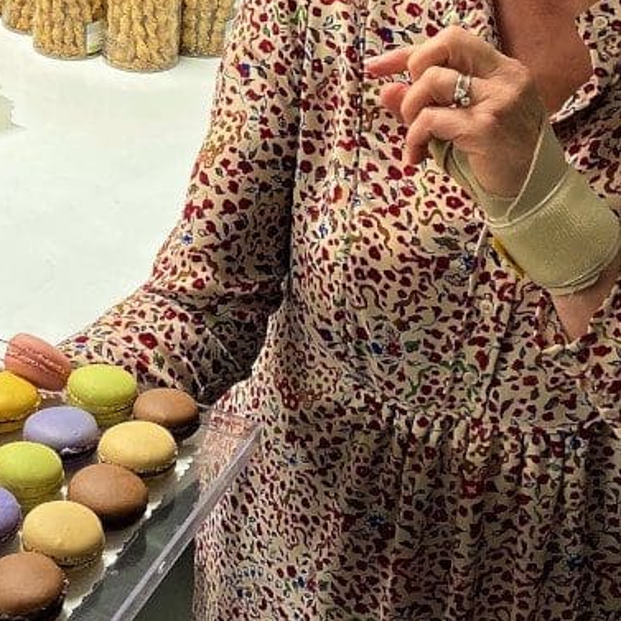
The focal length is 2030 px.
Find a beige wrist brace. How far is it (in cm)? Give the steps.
Position in the image: (546, 216)
Endpoints: (434, 139), (606, 266)
Size in the image = √((606 − 434)² + (266 − 139)²) = 214 px
Actual size ≈ 13.8 cm
Distance from the camera = focal length × actual size / size in the image = 2030 × 13.8 / 214 = 130.9 cm
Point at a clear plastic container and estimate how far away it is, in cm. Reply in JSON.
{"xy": [144, 4], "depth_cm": 232.8}
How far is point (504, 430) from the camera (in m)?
1.459
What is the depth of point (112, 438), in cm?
143.2
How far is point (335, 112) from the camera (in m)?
1.474
